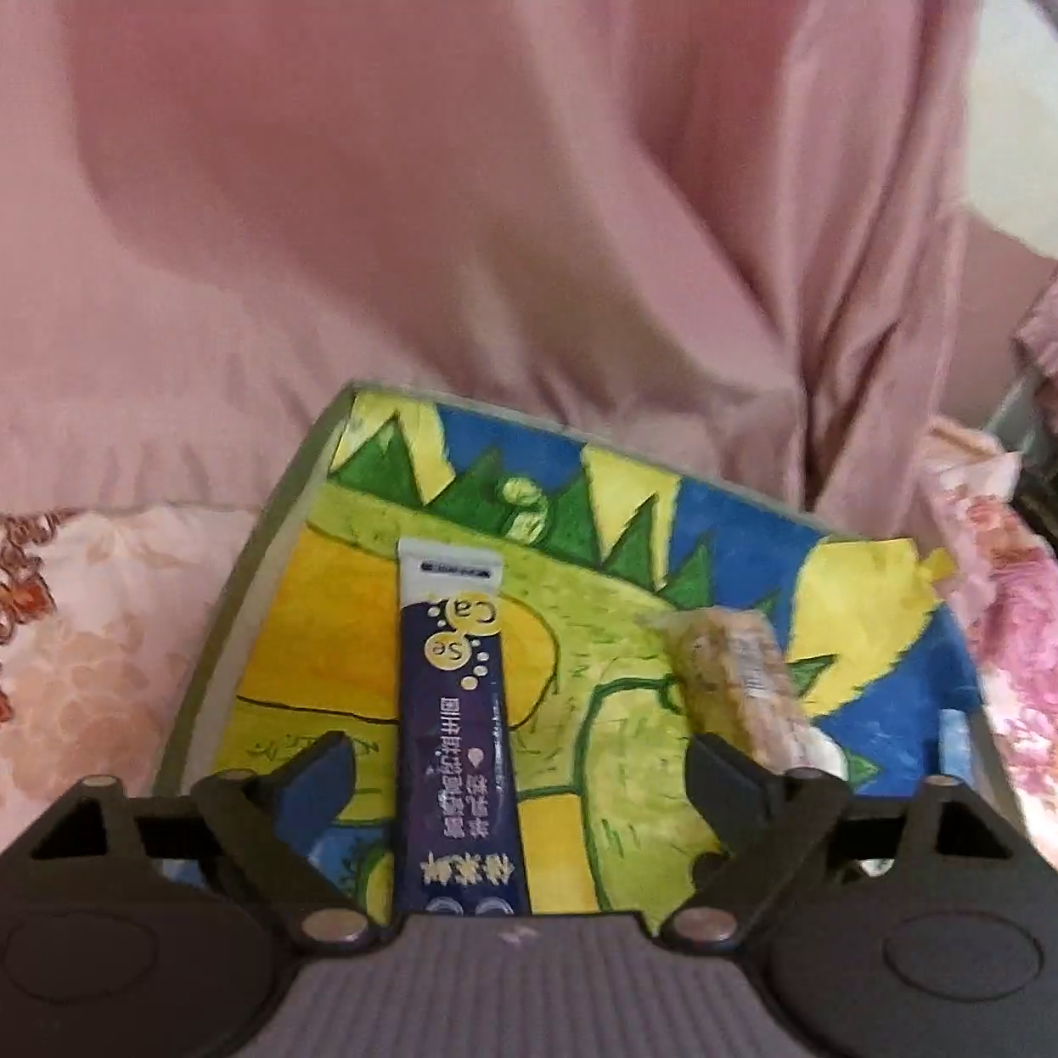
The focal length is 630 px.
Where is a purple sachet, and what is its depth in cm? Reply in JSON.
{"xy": [458, 731], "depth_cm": 20.4}
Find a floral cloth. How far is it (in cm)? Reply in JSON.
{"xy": [6, 644], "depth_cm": 17.1}
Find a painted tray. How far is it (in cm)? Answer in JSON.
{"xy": [278, 543], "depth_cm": 22.5}
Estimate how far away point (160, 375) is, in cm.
26.2
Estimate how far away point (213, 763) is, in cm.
17.5
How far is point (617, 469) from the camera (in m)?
0.308
